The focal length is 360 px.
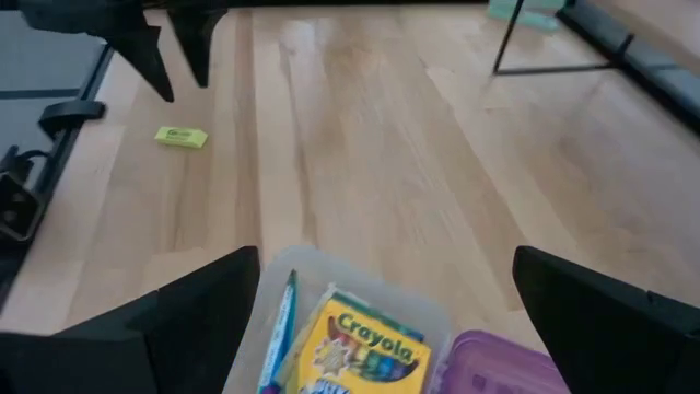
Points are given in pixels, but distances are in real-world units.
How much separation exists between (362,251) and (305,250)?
5.8 cm

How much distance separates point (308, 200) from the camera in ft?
1.089

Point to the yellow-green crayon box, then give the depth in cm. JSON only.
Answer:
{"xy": [350, 350], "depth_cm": 20.8}

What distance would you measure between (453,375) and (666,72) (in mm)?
538

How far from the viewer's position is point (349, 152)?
14.81 inches

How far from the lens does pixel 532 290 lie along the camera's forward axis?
0.317ft

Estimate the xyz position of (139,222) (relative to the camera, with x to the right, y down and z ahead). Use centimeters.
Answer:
(-18.4, 2.1, 30.4)

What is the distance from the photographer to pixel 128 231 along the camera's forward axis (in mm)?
297

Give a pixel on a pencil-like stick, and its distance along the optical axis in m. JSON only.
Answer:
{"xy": [279, 329], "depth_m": 0.244}

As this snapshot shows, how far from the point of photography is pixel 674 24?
29.1 cm

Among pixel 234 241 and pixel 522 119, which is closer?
pixel 234 241

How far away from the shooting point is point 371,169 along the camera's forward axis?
0.363 meters

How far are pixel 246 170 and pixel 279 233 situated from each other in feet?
0.275

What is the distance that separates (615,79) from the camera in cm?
50.9

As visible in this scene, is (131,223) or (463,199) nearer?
(131,223)

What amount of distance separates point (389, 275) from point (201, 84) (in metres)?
0.267

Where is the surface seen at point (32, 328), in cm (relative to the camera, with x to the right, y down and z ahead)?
(-22.3, 9.1, 24.4)

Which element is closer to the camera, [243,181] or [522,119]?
[243,181]

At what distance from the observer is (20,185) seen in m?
0.276

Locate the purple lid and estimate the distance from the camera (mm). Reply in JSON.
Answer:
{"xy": [503, 367], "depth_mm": 232}
